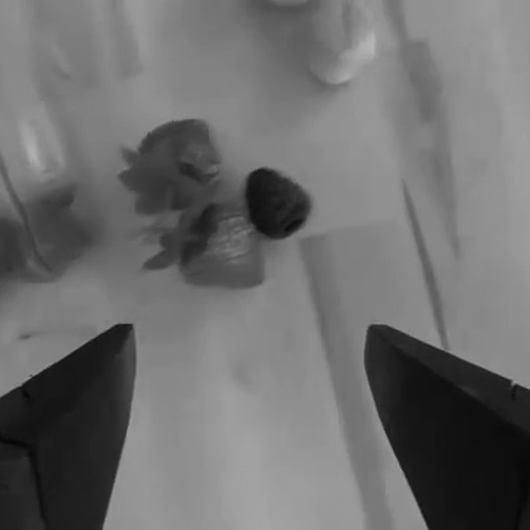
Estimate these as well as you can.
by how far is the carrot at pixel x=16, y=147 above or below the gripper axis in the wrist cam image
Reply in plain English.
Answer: Jog 35 millimetres up.
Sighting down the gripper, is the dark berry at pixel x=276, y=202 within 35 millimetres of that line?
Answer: Yes
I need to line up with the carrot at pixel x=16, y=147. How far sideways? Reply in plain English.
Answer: Looks like 82 millimetres left.
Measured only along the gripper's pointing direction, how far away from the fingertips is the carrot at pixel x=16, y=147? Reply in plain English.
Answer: Roughly 77 millimetres ahead of the tips.
